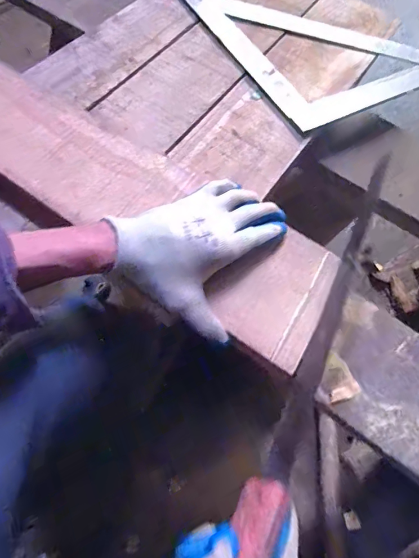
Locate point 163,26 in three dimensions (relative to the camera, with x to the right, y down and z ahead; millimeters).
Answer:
(-75, -405, 612)

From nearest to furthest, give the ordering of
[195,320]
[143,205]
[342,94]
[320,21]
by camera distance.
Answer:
1. [195,320]
2. [143,205]
3. [342,94]
4. [320,21]

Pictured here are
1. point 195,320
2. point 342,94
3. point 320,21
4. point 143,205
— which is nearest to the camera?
point 195,320

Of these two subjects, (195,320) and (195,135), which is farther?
(195,135)

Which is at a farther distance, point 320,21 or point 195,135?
point 320,21

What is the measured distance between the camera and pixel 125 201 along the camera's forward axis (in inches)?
17.64

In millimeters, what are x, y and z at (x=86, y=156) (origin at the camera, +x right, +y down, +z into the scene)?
(-143, -142, 464)

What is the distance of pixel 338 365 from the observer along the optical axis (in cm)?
47.1

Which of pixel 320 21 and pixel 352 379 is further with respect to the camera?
pixel 320 21

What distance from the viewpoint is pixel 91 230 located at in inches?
14.91

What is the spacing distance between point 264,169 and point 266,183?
0.070ft

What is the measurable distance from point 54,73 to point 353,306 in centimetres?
51.0

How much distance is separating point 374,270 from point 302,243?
2.330 feet

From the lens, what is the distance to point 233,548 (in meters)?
0.28

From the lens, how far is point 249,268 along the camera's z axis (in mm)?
434

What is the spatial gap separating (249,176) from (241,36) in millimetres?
271

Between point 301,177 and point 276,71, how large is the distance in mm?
186

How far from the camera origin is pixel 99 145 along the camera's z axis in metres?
0.47

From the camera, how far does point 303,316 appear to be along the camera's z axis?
16.57 inches

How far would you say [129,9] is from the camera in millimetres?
618

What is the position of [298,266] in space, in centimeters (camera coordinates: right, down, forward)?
(9.1, -1.6, 43.9)

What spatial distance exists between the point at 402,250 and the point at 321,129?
0.66 m

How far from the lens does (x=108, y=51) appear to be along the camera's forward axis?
57.7 cm
